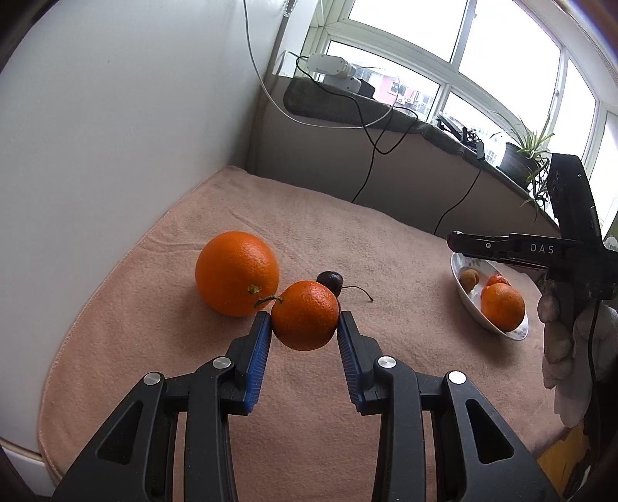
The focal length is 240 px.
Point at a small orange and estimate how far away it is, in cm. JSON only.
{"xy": [305, 316], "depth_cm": 10.5}
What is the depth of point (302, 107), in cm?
42.1
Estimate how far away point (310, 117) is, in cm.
43.4
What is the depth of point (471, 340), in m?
0.220
